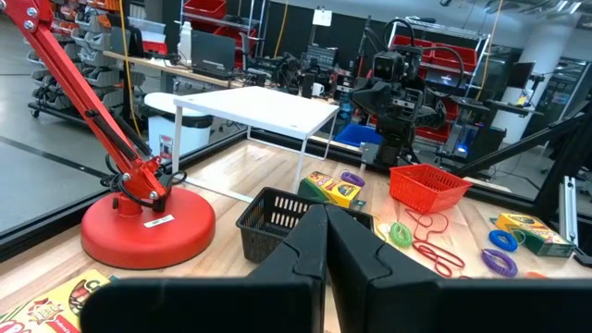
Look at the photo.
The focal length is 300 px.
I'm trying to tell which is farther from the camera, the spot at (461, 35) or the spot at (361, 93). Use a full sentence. For the spot at (461, 35) versus the spot at (361, 93), the deeper object is the spot at (461, 35).
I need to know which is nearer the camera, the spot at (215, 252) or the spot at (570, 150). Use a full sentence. Of the spot at (215, 252) and the spot at (570, 150), the shallower in depth is the spot at (215, 252).
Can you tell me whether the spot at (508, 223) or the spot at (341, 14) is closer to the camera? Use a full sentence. Of the spot at (508, 223) and the spot at (341, 14), the shallower in depth is the spot at (508, 223).
